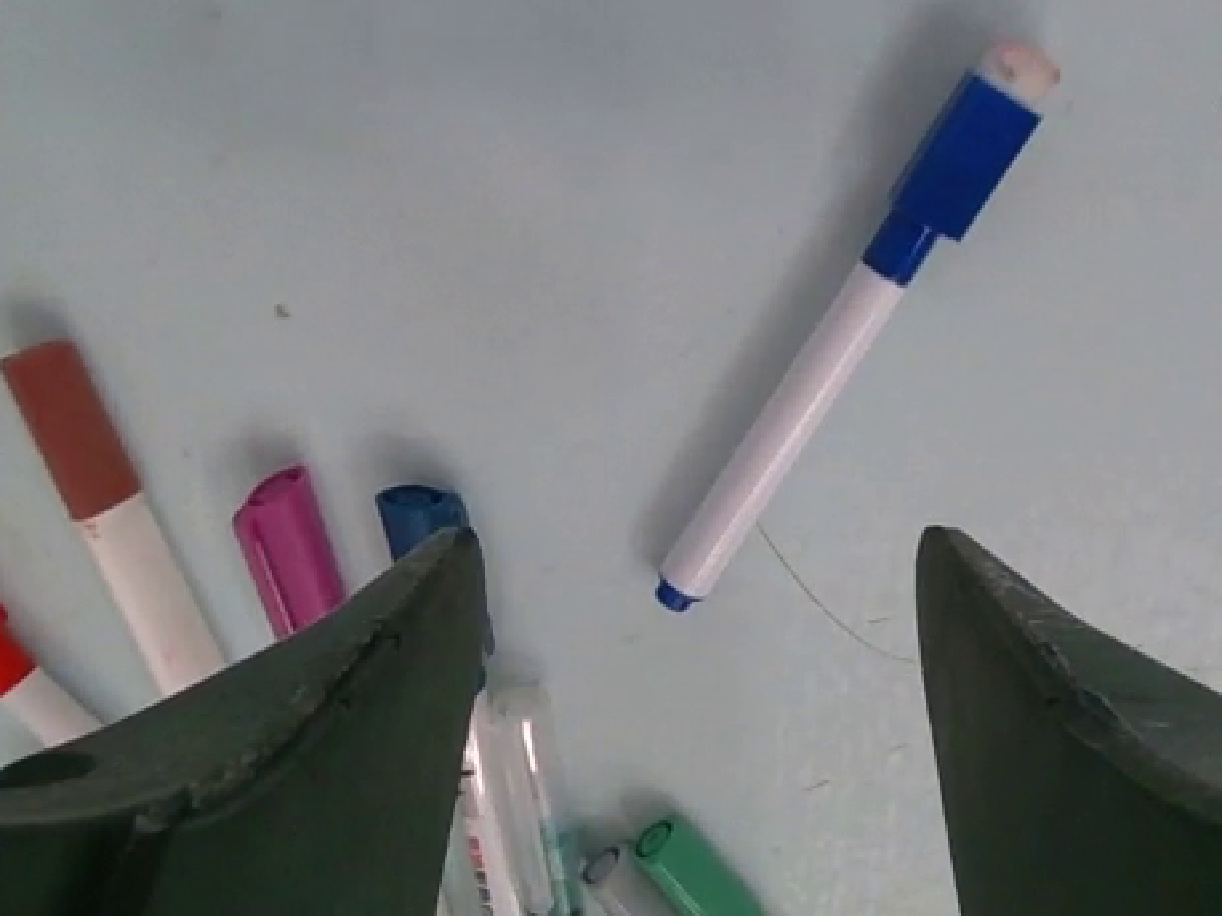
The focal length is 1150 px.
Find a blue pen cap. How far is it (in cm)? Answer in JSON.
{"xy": [989, 118], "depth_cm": 17.0}
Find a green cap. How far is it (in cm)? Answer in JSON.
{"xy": [698, 882], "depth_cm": 22.8}
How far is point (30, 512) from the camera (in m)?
0.215
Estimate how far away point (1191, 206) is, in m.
0.185
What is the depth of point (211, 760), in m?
0.076
